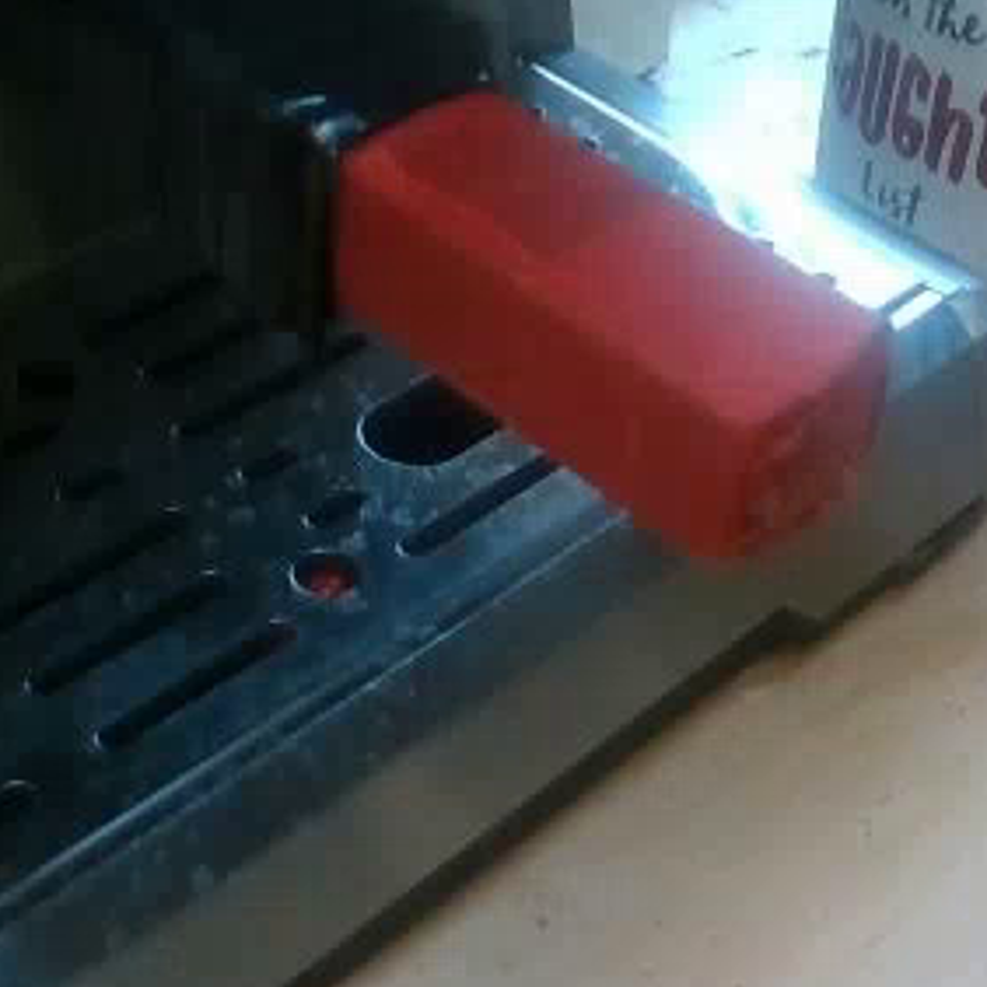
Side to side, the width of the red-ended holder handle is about 24 mm.
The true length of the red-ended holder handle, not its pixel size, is 50 mm.
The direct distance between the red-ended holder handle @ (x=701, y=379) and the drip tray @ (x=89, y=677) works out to 181 mm.
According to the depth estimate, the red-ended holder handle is 164 mm from the camera.
